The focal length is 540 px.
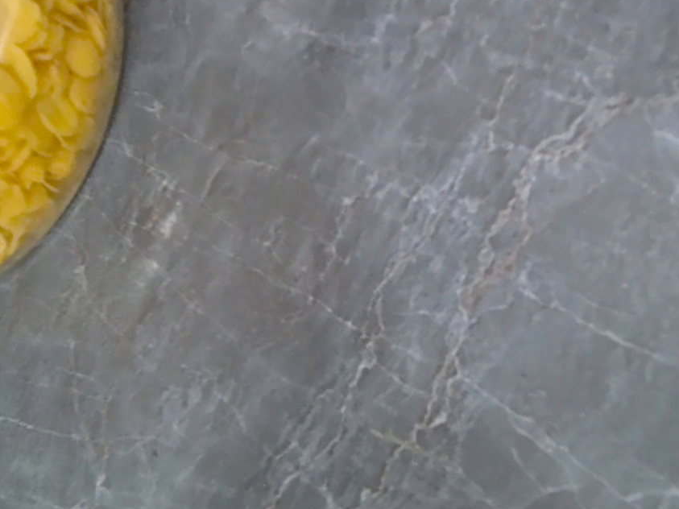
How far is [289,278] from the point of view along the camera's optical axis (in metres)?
0.130

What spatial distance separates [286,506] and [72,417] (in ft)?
0.200

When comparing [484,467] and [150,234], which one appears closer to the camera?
[484,467]

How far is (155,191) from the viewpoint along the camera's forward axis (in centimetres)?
14.8

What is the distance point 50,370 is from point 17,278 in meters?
0.026

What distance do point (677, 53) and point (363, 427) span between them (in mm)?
98

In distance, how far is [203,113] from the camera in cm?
14.7

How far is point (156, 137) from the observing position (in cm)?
15.1

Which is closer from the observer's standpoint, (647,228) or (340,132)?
(647,228)

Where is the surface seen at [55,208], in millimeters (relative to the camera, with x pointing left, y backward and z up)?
(68, -147, 9)

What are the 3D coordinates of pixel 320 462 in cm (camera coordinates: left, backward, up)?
(0.4, -11.7, -4.3)

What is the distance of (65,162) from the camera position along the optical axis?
0.461 ft

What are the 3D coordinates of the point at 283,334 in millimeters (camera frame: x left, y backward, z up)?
(12, -127, -18)

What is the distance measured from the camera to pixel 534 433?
0.102 meters

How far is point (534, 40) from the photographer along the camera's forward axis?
121 mm

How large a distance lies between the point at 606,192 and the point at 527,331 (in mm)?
31

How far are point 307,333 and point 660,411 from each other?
0.251 feet

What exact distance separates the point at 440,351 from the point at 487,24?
0.225ft

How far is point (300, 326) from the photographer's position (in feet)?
0.414

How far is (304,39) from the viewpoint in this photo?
0.463 ft

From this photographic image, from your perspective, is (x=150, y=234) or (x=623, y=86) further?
(x=150, y=234)
